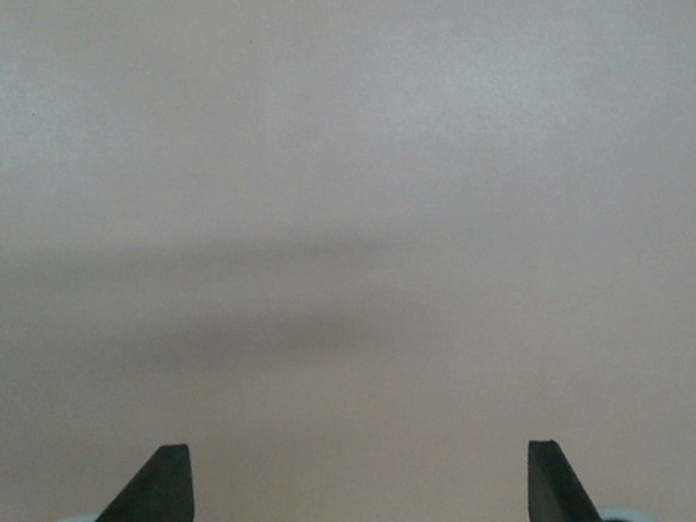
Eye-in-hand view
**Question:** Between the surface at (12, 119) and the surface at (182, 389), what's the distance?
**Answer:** About 13.9 in.

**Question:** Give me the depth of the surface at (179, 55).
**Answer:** The camera is 24.2 in from the surface at (179, 55).

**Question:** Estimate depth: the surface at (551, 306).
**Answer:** Depth: 24.9 in.

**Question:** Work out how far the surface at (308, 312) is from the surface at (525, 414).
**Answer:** I get 11.1 in.

